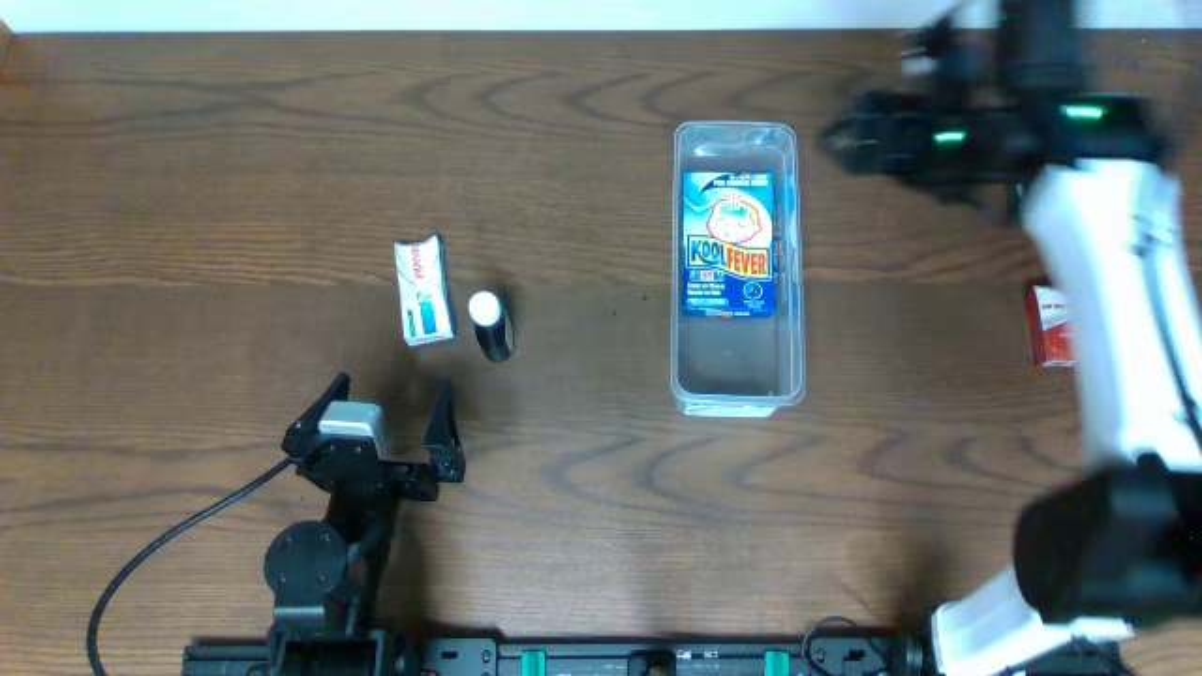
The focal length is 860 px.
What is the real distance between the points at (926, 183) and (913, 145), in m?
0.037
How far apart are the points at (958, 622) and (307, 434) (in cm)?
53.4
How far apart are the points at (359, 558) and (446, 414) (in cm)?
14.3
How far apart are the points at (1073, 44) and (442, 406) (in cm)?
53.6
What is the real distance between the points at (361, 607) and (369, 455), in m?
0.121
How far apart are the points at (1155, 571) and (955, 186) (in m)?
0.349
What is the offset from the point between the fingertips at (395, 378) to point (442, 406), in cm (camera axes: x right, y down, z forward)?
4.8, 2.2, -3.4
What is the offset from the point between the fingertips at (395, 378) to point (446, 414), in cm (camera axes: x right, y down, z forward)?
5.2, 2.8, -3.9
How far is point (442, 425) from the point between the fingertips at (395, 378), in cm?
8.0
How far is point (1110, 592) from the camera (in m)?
0.469
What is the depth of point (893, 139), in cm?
66.9
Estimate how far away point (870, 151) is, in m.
0.691
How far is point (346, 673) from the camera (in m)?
0.626
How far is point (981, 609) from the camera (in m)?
0.614
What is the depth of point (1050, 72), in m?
0.566
